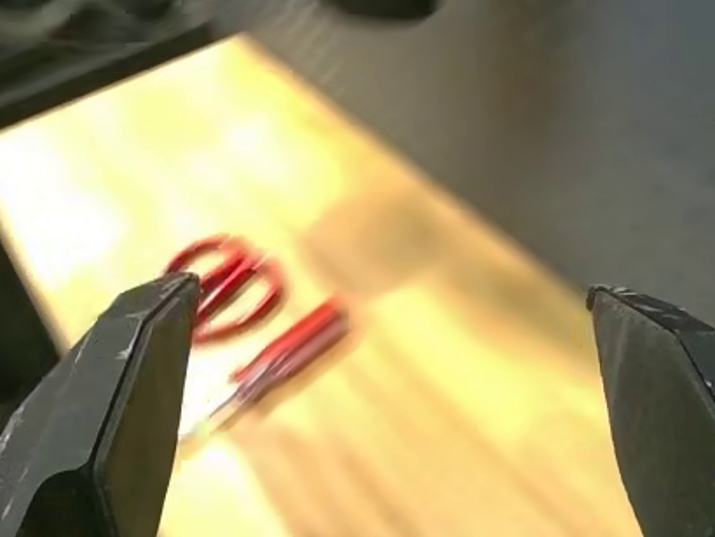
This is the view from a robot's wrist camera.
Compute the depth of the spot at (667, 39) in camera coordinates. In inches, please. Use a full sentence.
In this image, the depth of the spot at (667, 39) is roughly 12.3 in.
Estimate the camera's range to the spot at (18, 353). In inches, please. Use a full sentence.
The z-distance from the camera to the spot at (18, 353) is 38.3 in.
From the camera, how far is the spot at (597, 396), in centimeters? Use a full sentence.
The spot at (597, 396) appears at a camera distance of 40.5 cm.
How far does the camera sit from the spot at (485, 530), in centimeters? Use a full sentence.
Along the camera's viewing axis, the spot at (485, 530) is 35.5 cm out.
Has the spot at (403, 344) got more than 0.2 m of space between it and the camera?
yes
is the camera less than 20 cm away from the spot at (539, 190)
no
